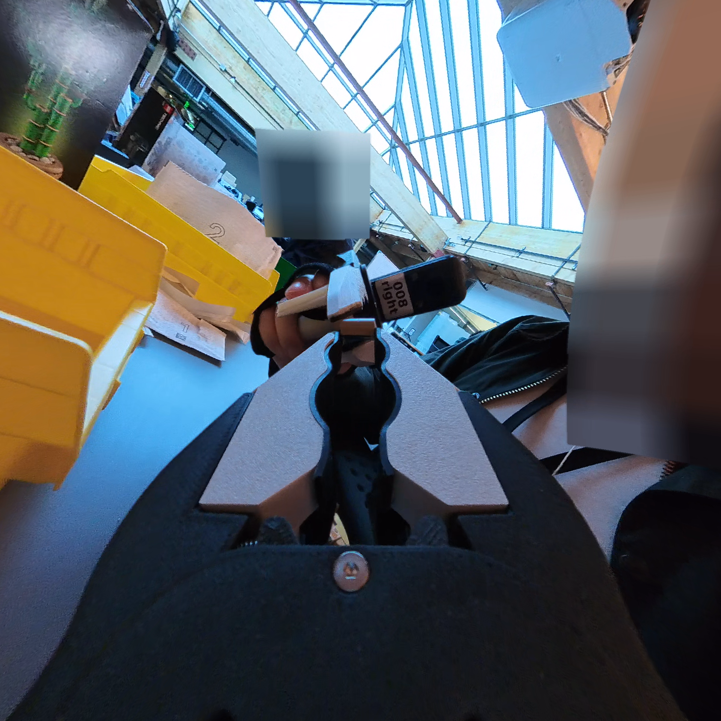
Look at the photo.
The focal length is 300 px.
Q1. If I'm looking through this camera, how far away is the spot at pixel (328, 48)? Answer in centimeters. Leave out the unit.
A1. 470.9

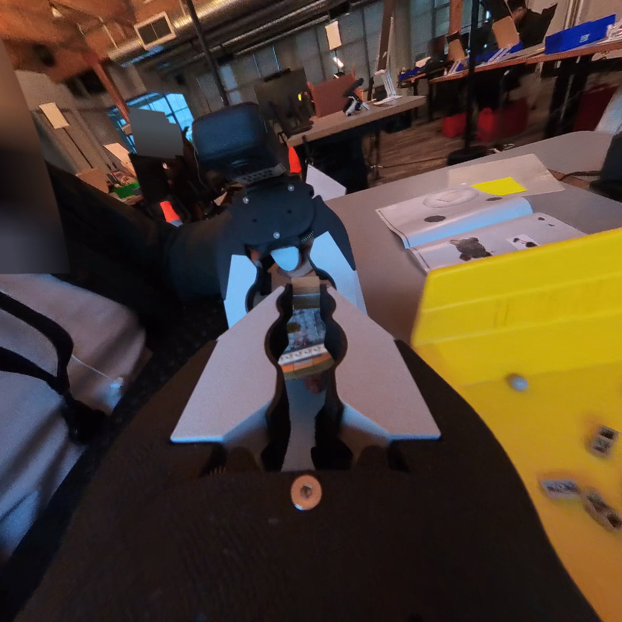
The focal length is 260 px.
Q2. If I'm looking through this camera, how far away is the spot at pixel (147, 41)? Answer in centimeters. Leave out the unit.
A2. 462.7

